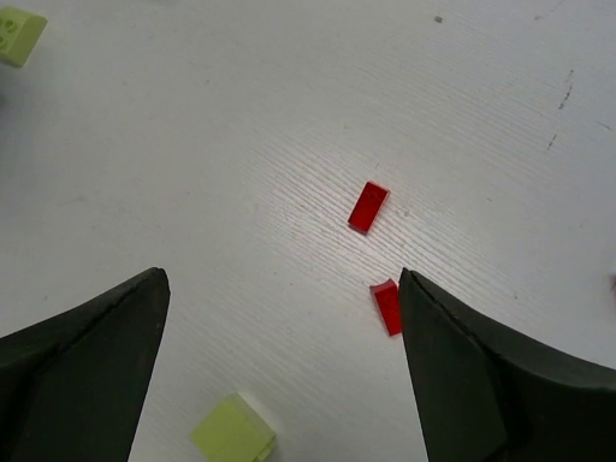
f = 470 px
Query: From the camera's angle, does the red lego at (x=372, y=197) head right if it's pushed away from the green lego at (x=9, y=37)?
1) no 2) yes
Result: 2)
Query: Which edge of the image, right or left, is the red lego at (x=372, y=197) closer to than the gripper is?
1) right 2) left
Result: 1)
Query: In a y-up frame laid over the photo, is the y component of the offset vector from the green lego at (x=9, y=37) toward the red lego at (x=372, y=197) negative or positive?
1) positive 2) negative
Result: 2)
